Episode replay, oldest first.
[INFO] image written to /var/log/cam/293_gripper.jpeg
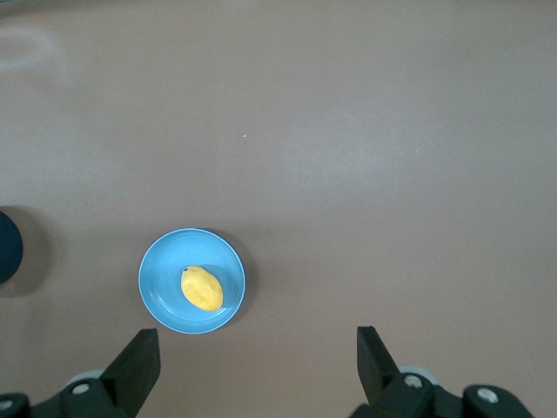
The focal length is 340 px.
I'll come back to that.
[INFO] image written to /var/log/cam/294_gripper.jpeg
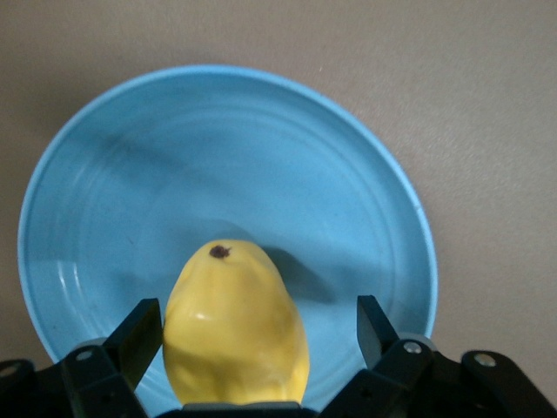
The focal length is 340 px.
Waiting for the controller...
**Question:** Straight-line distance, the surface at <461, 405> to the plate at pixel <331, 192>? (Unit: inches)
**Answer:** approx. 3.6 inches

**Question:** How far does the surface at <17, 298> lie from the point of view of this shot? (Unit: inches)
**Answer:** approx. 7.6 inches

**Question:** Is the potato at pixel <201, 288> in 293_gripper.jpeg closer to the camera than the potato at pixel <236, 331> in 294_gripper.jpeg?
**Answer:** no

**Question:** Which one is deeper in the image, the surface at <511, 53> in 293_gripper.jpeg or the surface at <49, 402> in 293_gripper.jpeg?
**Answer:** the surface at <511, 53> in 293_gripper.jpeg

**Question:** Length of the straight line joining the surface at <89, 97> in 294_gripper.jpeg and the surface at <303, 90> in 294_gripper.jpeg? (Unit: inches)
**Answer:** approx. 4.3 inches

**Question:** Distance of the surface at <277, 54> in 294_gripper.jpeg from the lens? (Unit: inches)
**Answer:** approx. 6.1 inches

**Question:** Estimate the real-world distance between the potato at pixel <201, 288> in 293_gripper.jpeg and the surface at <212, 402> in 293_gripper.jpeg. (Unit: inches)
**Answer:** approx. 10.0 inches

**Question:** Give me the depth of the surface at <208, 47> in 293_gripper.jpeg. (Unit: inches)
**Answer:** approx. 23.6 inches

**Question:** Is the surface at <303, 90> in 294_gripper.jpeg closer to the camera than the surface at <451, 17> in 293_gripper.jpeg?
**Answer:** yes

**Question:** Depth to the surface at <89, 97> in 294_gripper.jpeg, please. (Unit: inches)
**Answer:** approx. 6.6 inches

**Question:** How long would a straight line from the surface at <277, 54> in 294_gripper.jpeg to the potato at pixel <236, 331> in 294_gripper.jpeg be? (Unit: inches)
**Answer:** approx. 4.8 inches

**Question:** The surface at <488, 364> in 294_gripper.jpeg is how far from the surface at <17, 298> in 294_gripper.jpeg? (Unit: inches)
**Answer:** approx. 9.2 inches

